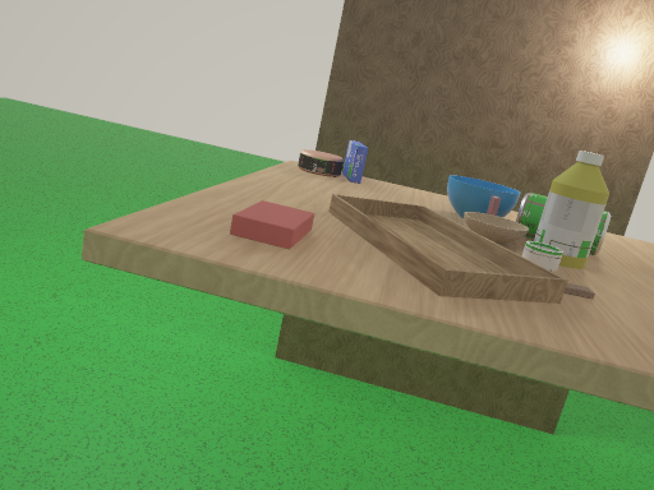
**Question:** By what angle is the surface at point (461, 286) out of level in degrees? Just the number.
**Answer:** 90

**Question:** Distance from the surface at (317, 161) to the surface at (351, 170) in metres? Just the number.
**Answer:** 0.065

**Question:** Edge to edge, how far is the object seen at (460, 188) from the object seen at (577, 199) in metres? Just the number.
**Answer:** 0.105

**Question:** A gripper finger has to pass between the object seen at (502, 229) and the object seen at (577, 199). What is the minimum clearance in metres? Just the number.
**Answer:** 0.012

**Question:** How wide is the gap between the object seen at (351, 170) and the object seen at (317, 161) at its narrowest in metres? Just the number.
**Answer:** 0.009

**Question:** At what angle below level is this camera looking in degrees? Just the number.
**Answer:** 15

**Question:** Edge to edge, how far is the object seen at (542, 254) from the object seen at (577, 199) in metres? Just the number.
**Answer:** 0.010

